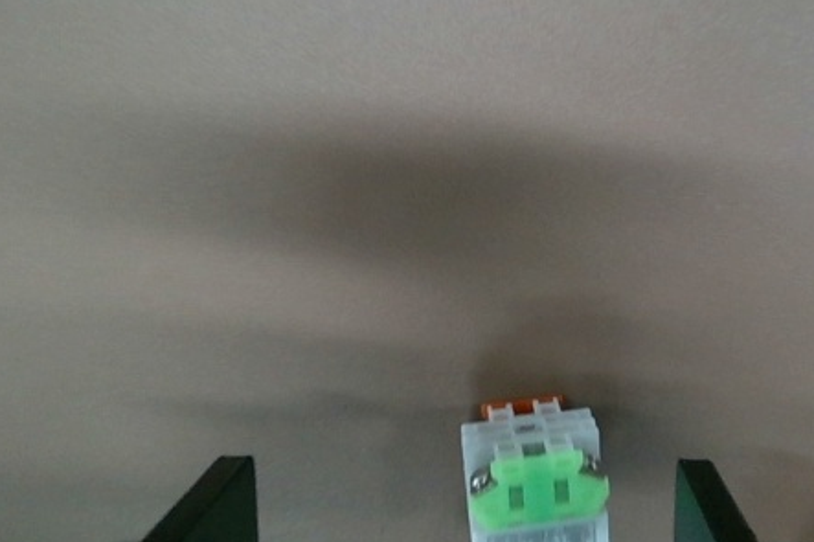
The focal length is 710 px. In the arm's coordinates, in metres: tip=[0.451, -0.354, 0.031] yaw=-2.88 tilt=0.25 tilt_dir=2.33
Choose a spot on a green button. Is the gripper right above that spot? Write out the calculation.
Green button: at (542, 498)
Where the gripper would land: (459, 386)
Gap right in the image ~ 0.020 m
Gap up in the image ~ -0.020 m
Image right, in the arm's axes = (cos(yaw), sin(yaw)) = (cos(-2.88), sin(-2.88)) = (-0.966, -0.259)
Image up, in the arm's axes = (-sin(yaw), cos(yaw)) = (0.259, -0.966)
Move = gap right * image right + gap up * image up = 0.020 * (-0.966, -0.259) + (-0.020) * (0.259, -0.966) = (-0.025, 0.014) m
Target = tip + move = (0.451, -0.354) + (-0.025, 0.014) = (0.426, -0.340) m
Distance to move = sqrt((-0.025)**2 + 0.014**2) = 0.029 m
Lined up (within 0.02 m)? 0.029 >= 0.02, so no
